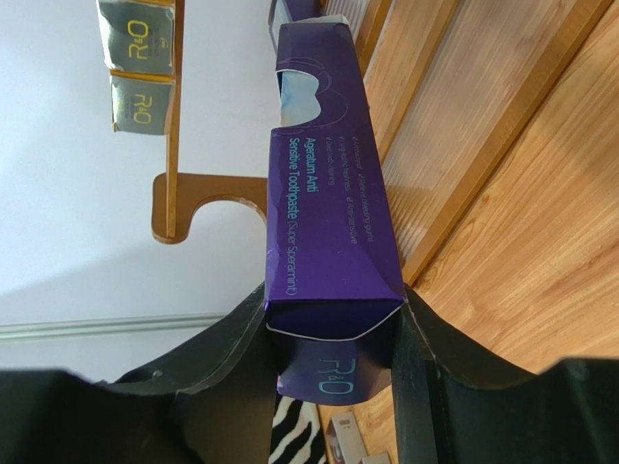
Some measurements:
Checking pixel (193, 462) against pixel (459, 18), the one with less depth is pixel (193, 462).
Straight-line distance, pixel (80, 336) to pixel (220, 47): 0.857 m.
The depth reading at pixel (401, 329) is 0.102 m.
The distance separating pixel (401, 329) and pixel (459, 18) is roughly 0.444 m.
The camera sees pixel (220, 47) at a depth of 0.610 m.
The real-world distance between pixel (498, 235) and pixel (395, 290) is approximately 0.326 m.
